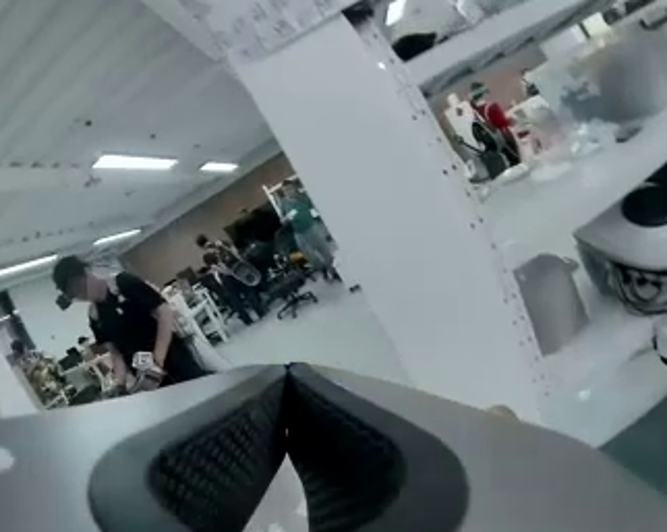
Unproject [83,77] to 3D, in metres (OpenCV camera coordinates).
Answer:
(-1.810, -1.334, 1.584)

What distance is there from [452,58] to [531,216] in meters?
0.408

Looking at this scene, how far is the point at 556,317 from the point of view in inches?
32.08

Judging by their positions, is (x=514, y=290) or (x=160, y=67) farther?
(x=160, y=67)

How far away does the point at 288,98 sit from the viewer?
19.19 inches

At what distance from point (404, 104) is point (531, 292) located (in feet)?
2.163

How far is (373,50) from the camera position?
48.1cm

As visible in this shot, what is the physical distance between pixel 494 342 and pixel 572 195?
40.4 cm

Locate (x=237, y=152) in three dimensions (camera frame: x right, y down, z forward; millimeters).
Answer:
(-1380, -1635, 4152)

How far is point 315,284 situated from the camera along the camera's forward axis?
5007mm

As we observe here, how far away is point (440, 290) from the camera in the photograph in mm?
565

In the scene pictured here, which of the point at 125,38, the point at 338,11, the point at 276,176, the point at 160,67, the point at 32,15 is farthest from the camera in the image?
the point at 276,176

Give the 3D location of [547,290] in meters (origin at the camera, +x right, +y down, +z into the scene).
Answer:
(0.603, 0.084, 0.816)

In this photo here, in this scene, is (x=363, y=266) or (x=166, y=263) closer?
(x=363, y=266)

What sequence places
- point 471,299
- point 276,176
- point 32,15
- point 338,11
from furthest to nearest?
point 276,176 > point 32,15 > point 471,299 > point 338,11

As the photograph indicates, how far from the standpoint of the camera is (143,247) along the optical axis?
174.74 inches

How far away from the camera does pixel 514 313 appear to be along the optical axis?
0.639 metres

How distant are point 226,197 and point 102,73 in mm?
2719

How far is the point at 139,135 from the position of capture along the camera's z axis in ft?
9.159

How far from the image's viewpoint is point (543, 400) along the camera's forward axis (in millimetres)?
712

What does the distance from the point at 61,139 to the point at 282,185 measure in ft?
9.496

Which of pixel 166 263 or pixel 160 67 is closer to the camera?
pixel 160 67

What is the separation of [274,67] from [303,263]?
4.451 metres
